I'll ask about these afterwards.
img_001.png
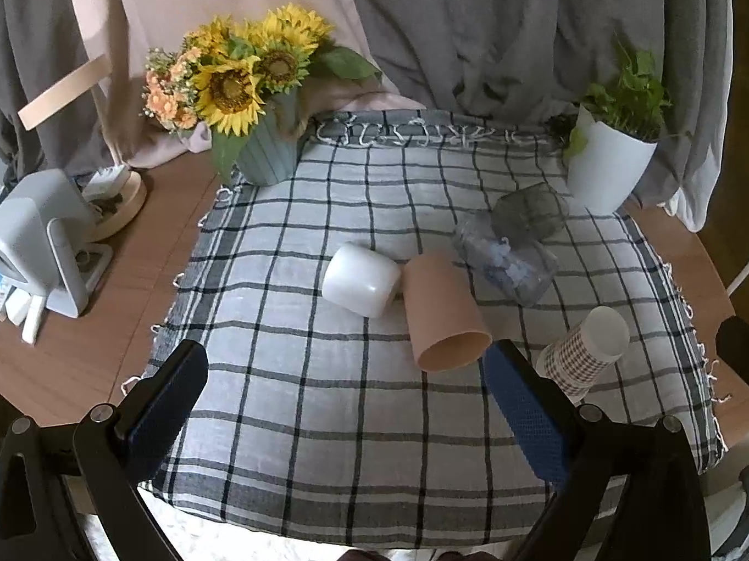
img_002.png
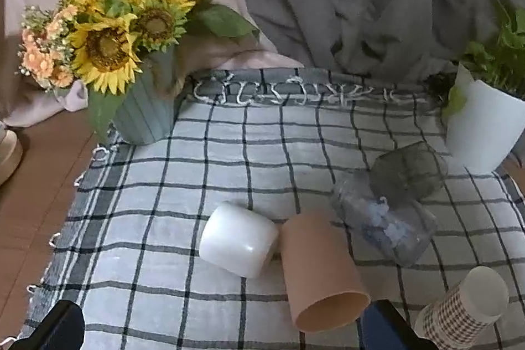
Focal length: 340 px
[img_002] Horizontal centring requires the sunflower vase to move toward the right.
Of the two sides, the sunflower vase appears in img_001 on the left.
